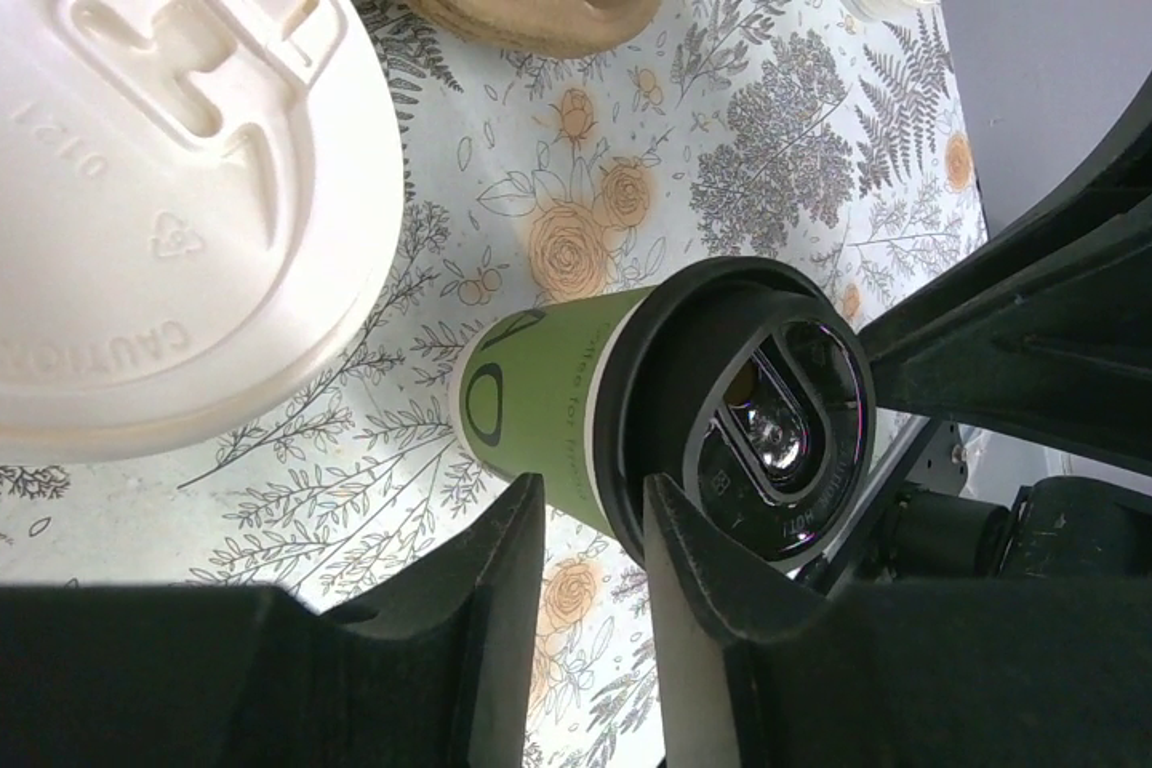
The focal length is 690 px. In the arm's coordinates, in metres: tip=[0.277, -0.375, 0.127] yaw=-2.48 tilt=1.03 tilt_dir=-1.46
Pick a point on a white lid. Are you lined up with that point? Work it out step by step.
White lid: pixel (162, 136)
Spot straight below the gripper: (382, 431)
Error right in the picture ≈ -0.080 m
Error up in the picture ≈ 0.056 m
Picture right, in the arm's axes = (cos(yaw), sin(yaw)) = (cos(-2.48), sin(-2.48)) = (-0.789, -0.614)
Picture up, in the arm's axes = (-sin(yaw), cos(yaw)) = (0.614, -0.789)
Move = error right × picture right + error up × picture up = -0.080 × (-0.789, -0.614) + 0.056 × (0.614, -0.789) = (0.098, 0.005) m
New position = tip + move = (0.277, -0.375) + (0.098, 0.005) = (0.375, -0.370) m
Length of the move = √(0.098² + 0.005²) = 0.098 m
Lined up (within 0.02 m)? 0.098 ≥ 0.02, so no
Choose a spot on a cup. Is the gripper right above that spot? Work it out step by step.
Cup: pixel (695, 380)
Spot straight below the gripper: (382, 431)
Error right in the picture ≈ 0.021 m
Error up in the picture ≈ 0.020 m
Picture right, in the arm's axes = (cos(yaw), sin(yaw)) = (cos(-2.48), sin(-2.48)) = (-0.789, -0.614)
Picture up, in the arm's axes = (-sin(yaw), cos(yaw)) = (0.614, -0.789)
Move = error right × picture right + error up × picture up = 0.021 × (-0.789, -0.614) + 0.020 × (0.614, -0.789) = (-0.004, -0.029) m
New position = tip + move = (0.277, -0.375) + (-0.004, -0.029) = (0.273, -0.404) m
Length of the move = √((-0.004)² + (-0.029)²) = 0.029 m
Lined up (within 0.02 m)? 0.029 ≥ 0.02, so no
